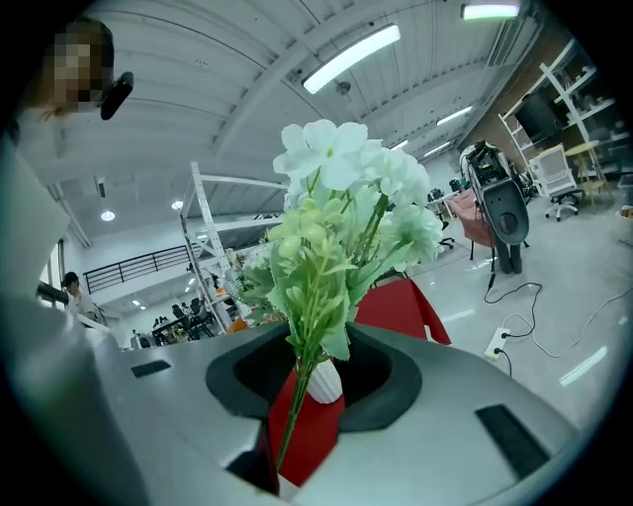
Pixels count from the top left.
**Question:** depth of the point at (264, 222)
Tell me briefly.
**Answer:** Depth: 3.9 ft.

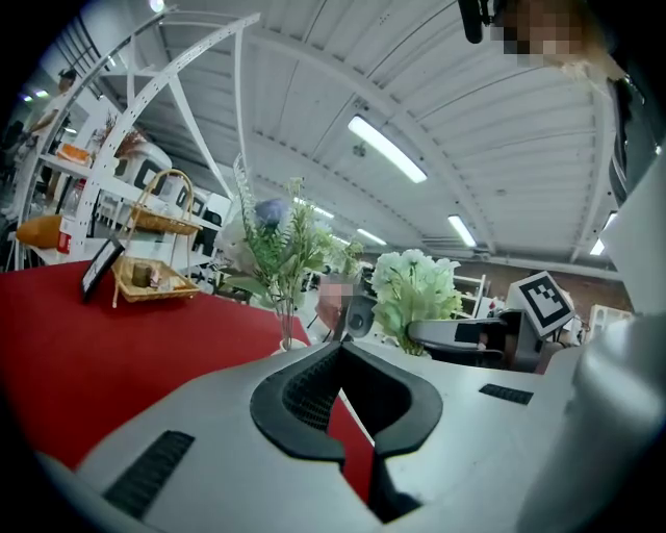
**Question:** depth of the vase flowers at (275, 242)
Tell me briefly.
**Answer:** Depth: 0.5 ft.

